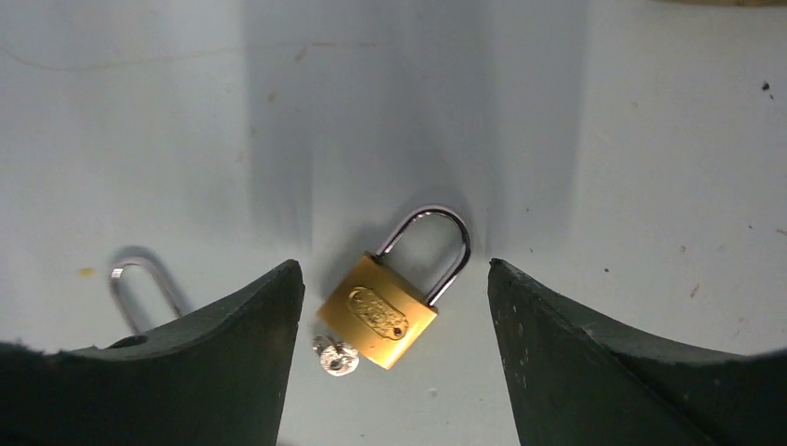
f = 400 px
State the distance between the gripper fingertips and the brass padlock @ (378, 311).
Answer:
About 17 millimetres straight-line.
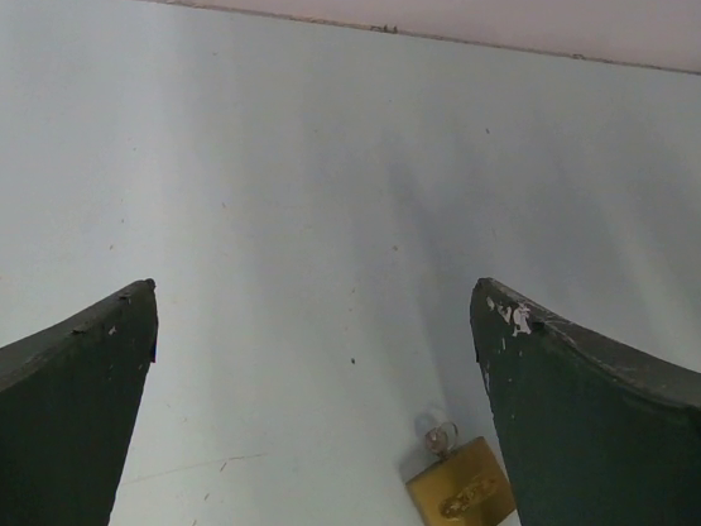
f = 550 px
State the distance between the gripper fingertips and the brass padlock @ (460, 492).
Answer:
About 282 millimetres straight-line.
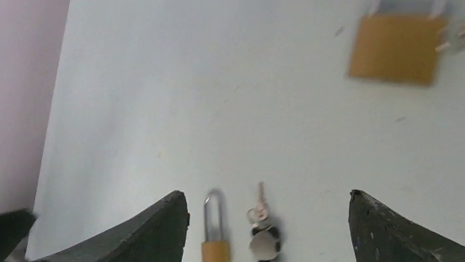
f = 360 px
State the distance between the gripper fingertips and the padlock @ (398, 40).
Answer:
About 190 millimetres straight-line.
